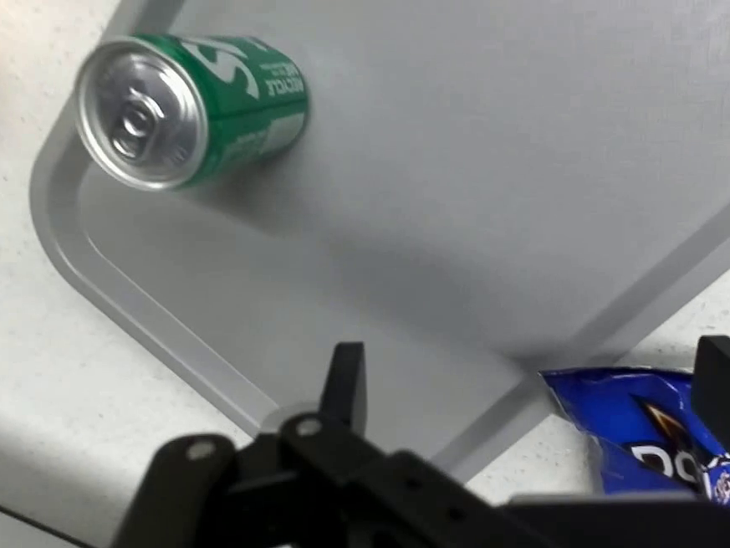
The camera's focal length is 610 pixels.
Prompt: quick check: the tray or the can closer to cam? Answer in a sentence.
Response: The nearer one is the can.

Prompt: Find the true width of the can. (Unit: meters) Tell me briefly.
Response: About 0.055 m, judging by the image.

